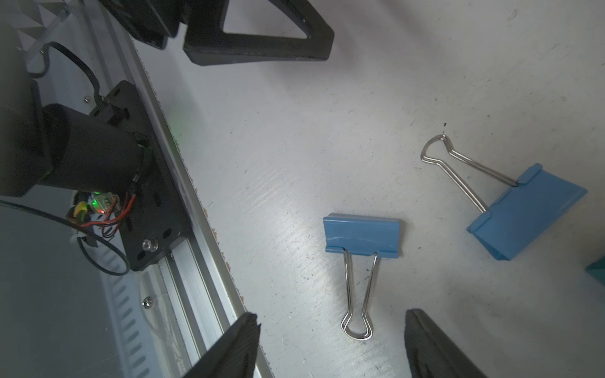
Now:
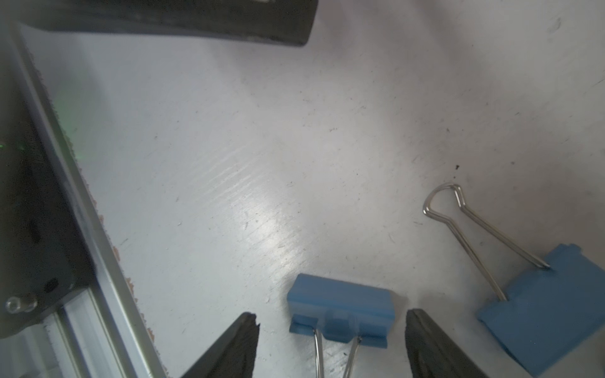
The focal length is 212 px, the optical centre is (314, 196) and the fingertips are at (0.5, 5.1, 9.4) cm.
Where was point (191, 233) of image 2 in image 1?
[254, 193]
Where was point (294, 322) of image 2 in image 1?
[328, 245]
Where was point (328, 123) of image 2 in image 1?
[348, 107]
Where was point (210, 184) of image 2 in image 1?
[268, 159]
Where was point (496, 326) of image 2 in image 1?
[482, 233]
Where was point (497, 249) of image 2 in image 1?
[481, 179]
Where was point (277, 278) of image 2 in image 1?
[316, 218]
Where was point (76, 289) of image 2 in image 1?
[181, 237]
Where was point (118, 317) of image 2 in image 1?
[206, 256]
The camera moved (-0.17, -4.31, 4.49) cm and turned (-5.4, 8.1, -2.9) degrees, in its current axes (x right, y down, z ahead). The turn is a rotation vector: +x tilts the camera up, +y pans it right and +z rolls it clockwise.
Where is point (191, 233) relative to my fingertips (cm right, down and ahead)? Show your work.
In image 1: (254, 193)
Lens distortion: small
With the camera's turn undone = (254, 193) rotated by (5.4, -8.1, 2.9) degrees = (220, 168)
Parallax in y = 168 - 233 = -65 px
Pixels from centre = 168 - 196 = -28 px
Depth = (focal length * move down - pixels from centre * move ahead) / parallax = (212 * (-4.31) - (-28) * 4.49) / (-65) = (-913.72 - (-125.72)) / (-65) = -788 / (-65) = 12.1 cm
Right of the camera = (x - centre x) * depth / focal length = (191 - 314) * 12.1 / 212 = -7.0 cm
Down from the camera = (y - centre y) * depth / focal length = (233 - 196) * 12.1 / 212 = 2.1 cm
From the fingertips = (right, down, depth) - fingertips = (-7.0, 2.1, 12.1) - (0.5, 5.1, 9.4) = (-7.5, -3.0, 2.7) cm
Would the fingertips close on that exact spot? no
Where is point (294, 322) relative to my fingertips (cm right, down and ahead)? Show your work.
In image 1: (328, 245)
Lens distortion: small
With the camera's turn undone = (328, 245) rotated by (5.4, -8.1, 2.9) degrees = (296, 224)
Parallax in y = 224 - 322 = -98 px
Pixels from centre = 224 - 196 = 28 px
Depth = (focal length * move down - pixels from centre * move ahead) / parallax = (212 * (-4.31) - 28 * 4.49) / (-98) = (-913.72 - 125.72) / (-98) = -1039.44 / (-98) = 10.6 cm
Right of the camera ~ -1.0 cm
Down from the camera ~ 5.9 cm
From the fingertips = (right, down, depth) - fingertips = (-1.0, 5.9, 10.6) - (0.5, 5.1, 9.4) = (-1.5, 0.8, 1.2) cm
Would the fingertips close on that exact spot? maybe
